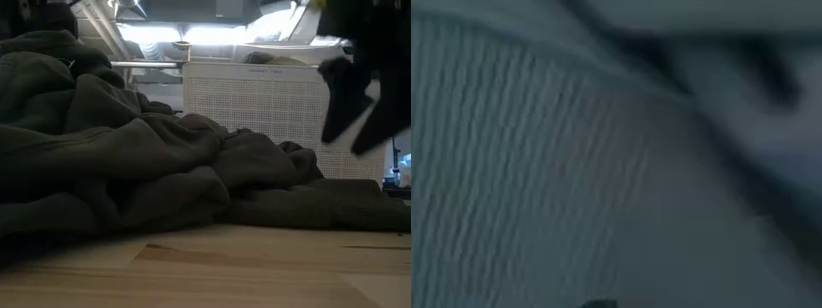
Euclidean the ribbed cuff at (x=449, y=216)–point (x=749, y=254): 6 cm
depth at the ribbed cuff at (x=449, y=216): 14 cm
distance camera to point (x=707, y=125): 14 cm
point (x=749, y=254) camera depth: 14 cm
distance point (x=707, y=125) to point (x=660, y=32): 2 cm
